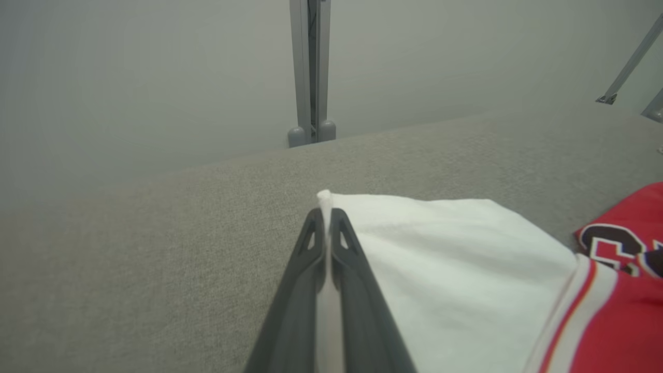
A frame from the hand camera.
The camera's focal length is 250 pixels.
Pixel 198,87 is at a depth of 46.3 centimetres.
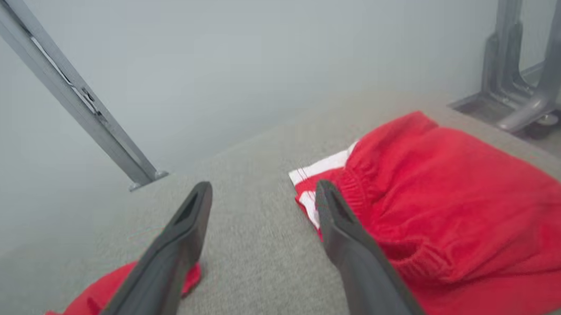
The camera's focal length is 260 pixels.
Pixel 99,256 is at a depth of 28.7 centimetres.
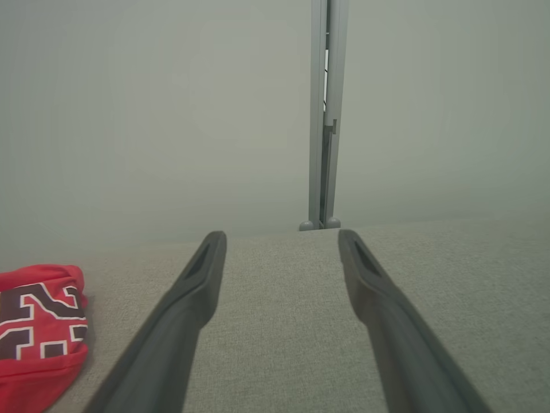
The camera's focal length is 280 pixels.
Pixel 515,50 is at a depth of 62.4 centimetres.
